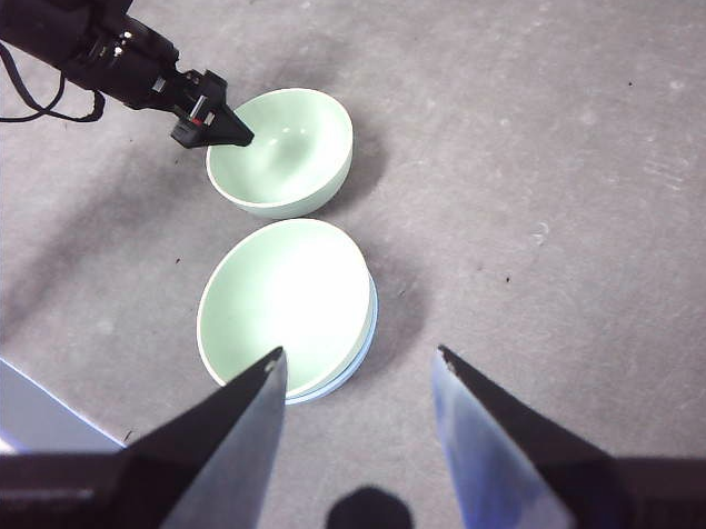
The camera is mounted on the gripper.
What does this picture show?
Pale bowls sit on a grayish surface, with a black robotic gripper reaching in at the upper left and two gripper fingers at the bottom edge.
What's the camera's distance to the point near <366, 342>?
About 14.2 inches.
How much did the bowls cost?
The photo can't show what the bowls cost.
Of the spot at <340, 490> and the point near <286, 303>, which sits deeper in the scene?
The point near <286, 303>.
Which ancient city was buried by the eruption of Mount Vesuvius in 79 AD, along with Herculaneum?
Pompeii
